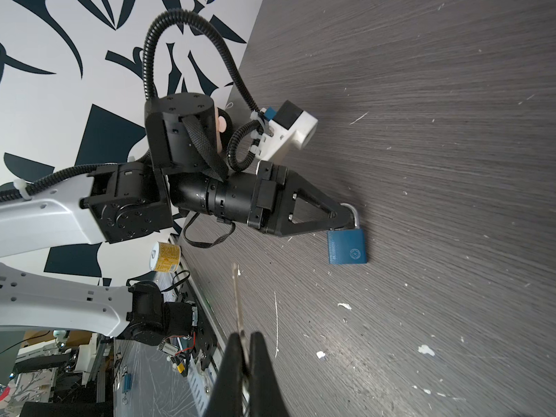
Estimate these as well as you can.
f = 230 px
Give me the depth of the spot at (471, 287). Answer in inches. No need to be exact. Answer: 8 in
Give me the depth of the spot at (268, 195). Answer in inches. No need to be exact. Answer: 9 in
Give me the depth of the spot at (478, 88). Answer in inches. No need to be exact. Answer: 9 in
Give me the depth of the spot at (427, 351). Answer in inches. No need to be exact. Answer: 8 in
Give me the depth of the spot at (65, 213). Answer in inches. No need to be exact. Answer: 8 in
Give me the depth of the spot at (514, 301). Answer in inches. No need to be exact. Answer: 7 in
